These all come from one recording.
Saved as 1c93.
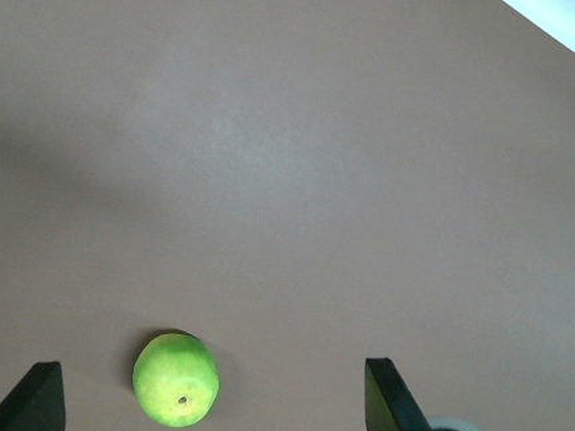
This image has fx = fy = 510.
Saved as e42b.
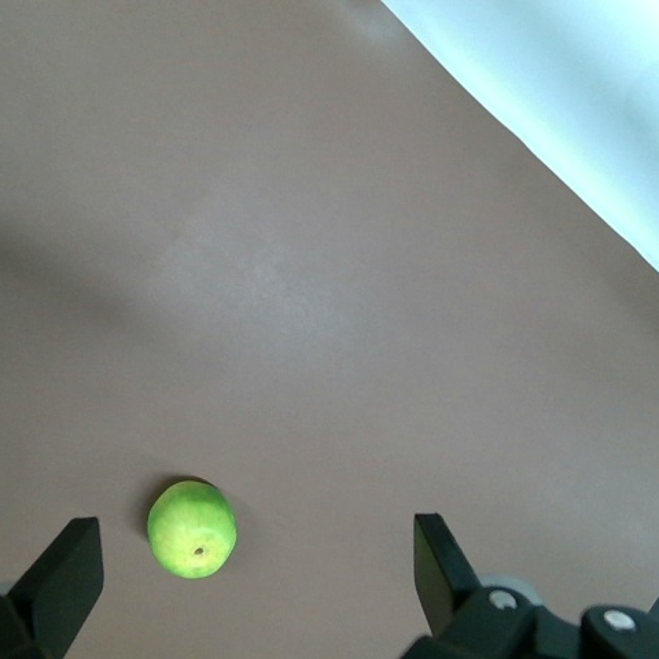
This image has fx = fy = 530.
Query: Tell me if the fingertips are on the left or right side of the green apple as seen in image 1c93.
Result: right
